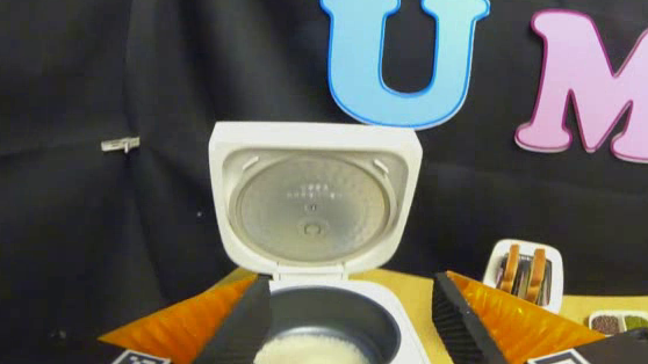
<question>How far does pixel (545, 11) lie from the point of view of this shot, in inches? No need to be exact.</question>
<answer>~20 inches</answer>
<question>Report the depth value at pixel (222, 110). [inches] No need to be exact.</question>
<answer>~31 inches</answer>
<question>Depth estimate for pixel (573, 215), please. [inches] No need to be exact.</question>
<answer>~24 inches</answer>
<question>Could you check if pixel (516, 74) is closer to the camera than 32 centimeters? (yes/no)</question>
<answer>no</answer>
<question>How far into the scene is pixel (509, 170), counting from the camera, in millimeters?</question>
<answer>~629 millimeters</answer>
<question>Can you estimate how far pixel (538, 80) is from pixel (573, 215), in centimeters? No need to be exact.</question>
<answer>~31 centimeters</answer>
